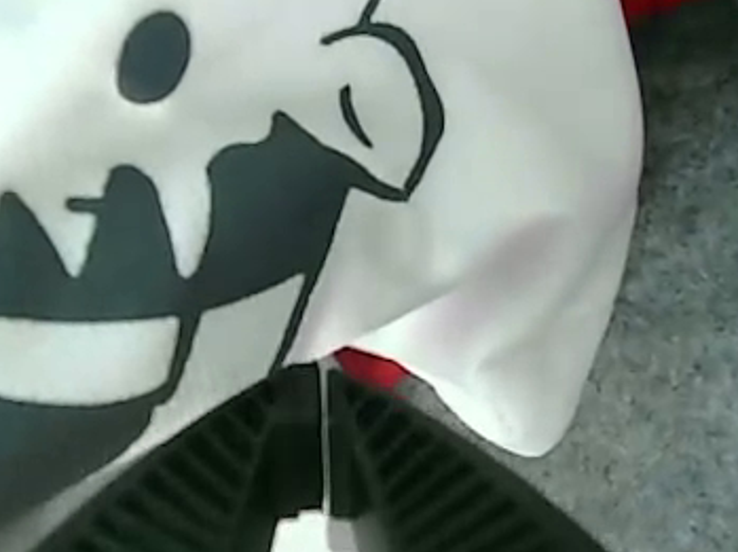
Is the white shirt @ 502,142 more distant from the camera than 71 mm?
Yep
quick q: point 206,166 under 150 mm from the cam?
Yep
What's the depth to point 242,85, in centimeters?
11.8 cm
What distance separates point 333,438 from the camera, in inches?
4.8 in
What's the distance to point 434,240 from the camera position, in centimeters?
13.6 cm
